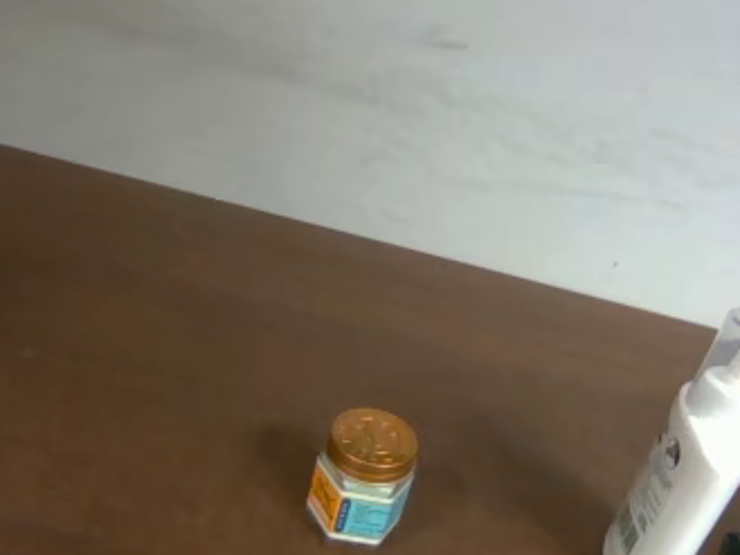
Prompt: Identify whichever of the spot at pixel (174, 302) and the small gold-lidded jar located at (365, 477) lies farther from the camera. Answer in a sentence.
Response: It's the spot at pixel (174, 302).

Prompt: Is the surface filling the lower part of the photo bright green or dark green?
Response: It isn't green at all; it's dark brown.

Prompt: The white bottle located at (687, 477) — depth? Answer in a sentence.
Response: The depth is 28.6 cm.

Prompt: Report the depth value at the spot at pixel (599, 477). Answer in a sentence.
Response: Its depth is about 40.0 cm.

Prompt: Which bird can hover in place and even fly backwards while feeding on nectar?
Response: The hummingbird can hover and fly backwards.

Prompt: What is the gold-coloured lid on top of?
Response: A small faceted jar

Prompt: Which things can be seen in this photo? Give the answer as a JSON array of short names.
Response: ["small jar", "white bottle", "brown tabletop", "pale wall"]

